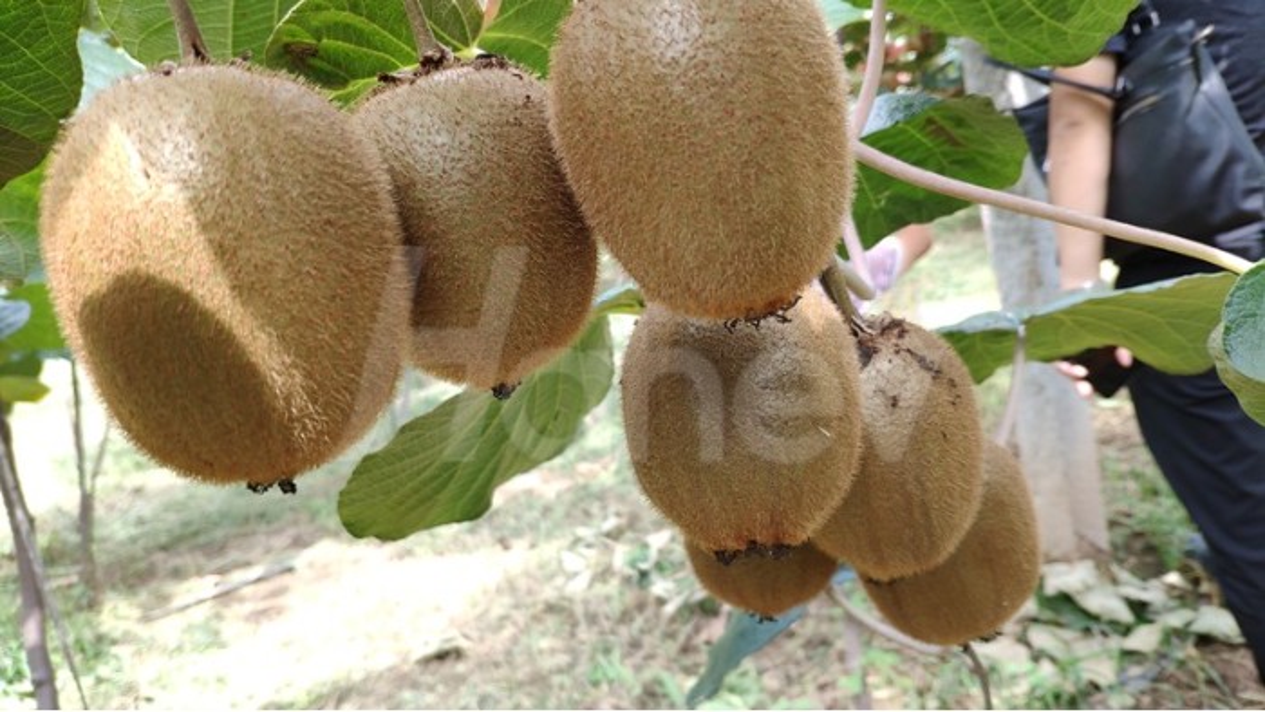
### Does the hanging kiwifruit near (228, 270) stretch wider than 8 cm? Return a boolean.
False

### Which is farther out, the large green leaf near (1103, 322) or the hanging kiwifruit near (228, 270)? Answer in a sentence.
Of the large green leaf near (1103, 322) and the hanging kiwifruit near (228, 270), the one sitting further away is the large green leaf.

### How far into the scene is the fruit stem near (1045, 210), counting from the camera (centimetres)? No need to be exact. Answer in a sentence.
The fruit stem near (1045, 210) is at a depth of 35 cm.

